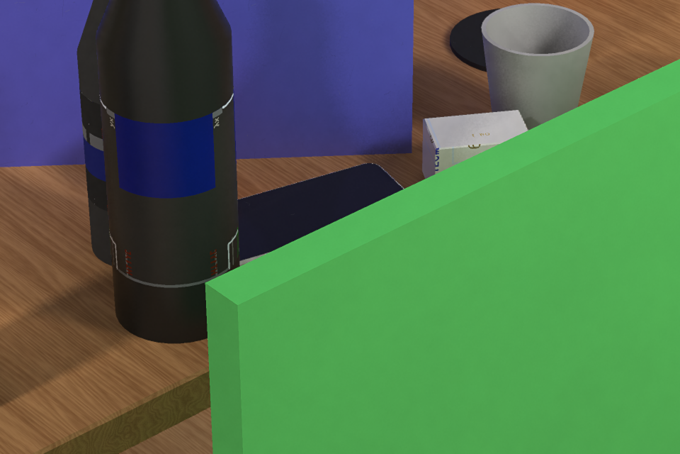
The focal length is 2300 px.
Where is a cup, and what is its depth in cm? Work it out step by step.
Location: (536, 59)
Opposite edges: (486, 71), (587, 59)
Size in the image = √((587 - 486)² + (71 - 59)²) = 102 px
Real size ≈ 6.6 cm
Distance from the camera = focal length × real size / size in the image = 2300 × 6.6 / 102 = 148.8 cm
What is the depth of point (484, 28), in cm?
151.9
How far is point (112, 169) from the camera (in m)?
1.313
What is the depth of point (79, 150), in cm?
152.4
